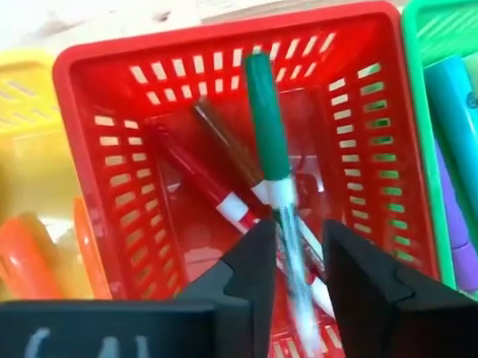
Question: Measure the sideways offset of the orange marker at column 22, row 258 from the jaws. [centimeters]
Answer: 12 cm left.

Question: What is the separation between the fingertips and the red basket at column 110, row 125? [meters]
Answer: 0.08 m.

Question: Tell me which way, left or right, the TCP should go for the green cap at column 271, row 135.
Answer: Left.

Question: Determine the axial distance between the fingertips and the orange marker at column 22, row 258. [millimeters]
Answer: 24 mm.

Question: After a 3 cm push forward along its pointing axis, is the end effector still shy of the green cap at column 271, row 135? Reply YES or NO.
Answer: NO.

